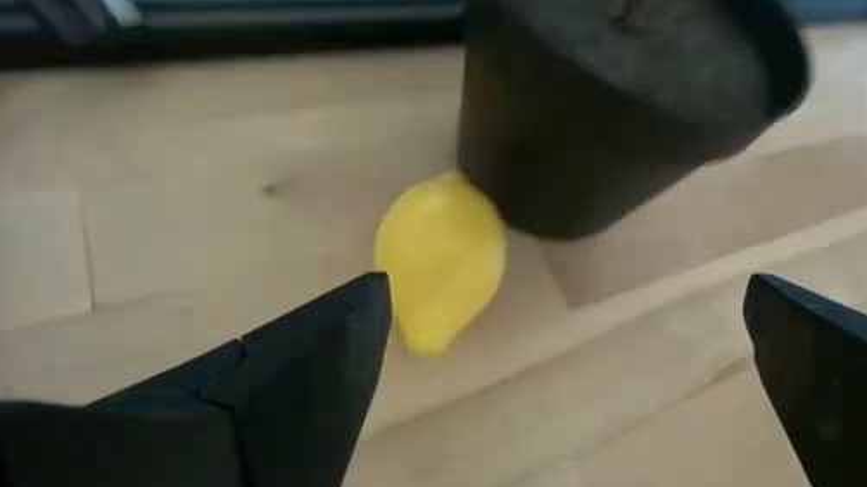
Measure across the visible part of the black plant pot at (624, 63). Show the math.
Real size ≈ 12.0 cm
Opposite edges: (464, 60), (808, 71)
Size in the image = √((808 − 464)² + (71 − 60)²) = 344 px
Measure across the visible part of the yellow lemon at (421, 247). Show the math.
Real size ≈ 4.8 cm
Opposite edges: (386, 215), (484, 307)
Size in the image = √((484 − 386)² + (307 − 215)²) = 134 px
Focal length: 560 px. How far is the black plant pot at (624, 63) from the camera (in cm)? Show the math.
Depth = focal length × real size ÷ size in the image = 560 × 12.0 ÷ 344 = 19.5 cm
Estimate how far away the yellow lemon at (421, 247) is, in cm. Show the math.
Depth = focal length × real size ÷ size in the image = 560 × 4.8 ÷ 134 = 20.1 cm
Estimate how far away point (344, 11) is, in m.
0.262
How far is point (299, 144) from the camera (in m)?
0.234
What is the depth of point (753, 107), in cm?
19.7
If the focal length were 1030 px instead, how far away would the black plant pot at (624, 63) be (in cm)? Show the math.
Depth = focal length × real size ÷ size in the image = 1030 × 12.0 ÷ 344 = 35.9 cm
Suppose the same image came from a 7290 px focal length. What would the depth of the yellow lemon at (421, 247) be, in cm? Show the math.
Depth = focal length × real size ÷ size in the image = 7290 × 4.8 ÷ 134 = 261.1 cm
